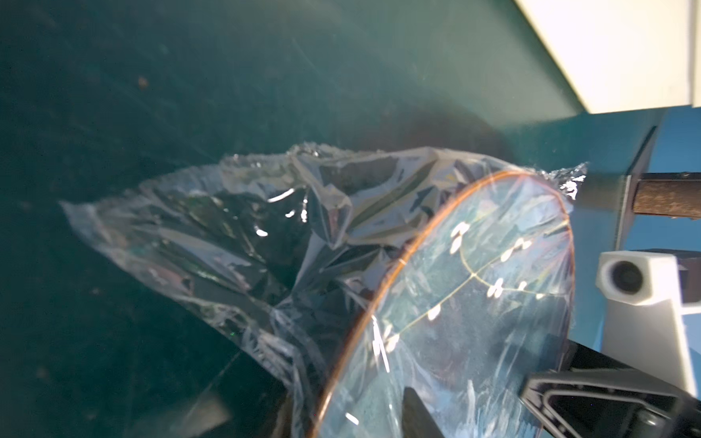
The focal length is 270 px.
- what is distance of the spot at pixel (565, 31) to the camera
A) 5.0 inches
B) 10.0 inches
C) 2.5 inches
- A)
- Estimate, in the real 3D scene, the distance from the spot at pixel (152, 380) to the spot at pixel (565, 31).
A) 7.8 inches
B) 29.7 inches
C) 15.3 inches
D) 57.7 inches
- A)
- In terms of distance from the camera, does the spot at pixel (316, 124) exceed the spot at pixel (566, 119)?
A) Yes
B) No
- B)
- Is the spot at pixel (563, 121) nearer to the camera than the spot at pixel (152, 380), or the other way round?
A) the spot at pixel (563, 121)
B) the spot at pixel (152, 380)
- B)
